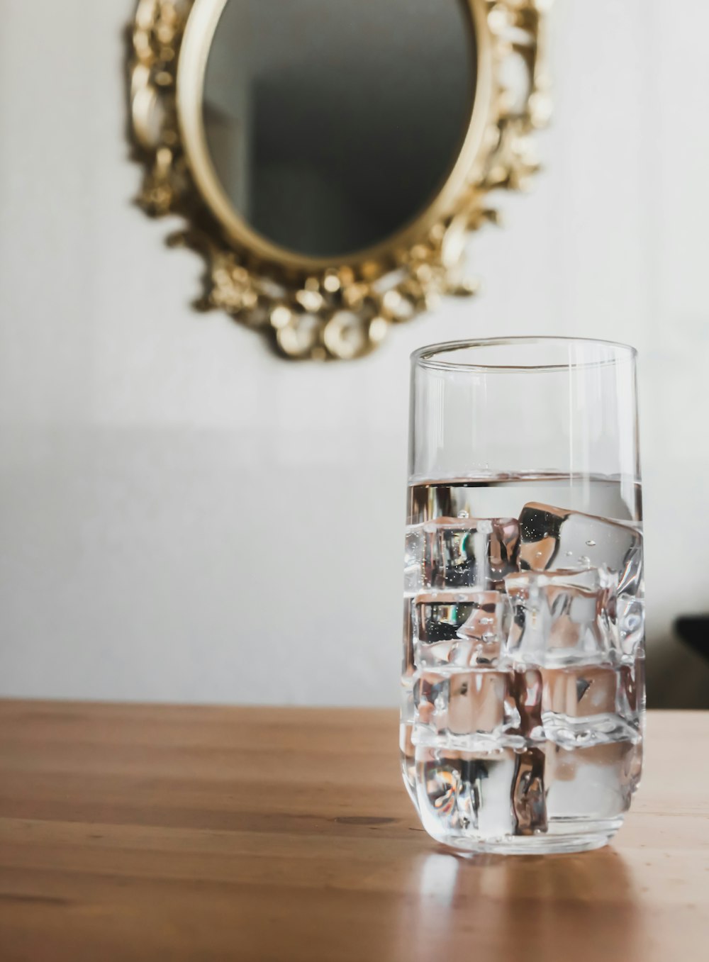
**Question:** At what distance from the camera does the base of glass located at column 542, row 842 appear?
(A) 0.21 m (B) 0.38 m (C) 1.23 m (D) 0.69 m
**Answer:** (B) 0.38 m

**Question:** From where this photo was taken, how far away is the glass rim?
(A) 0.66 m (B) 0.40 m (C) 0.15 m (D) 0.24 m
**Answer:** (B) 0.40 m

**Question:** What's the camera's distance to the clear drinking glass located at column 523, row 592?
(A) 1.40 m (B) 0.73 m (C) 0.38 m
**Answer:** (C) 0.38 m

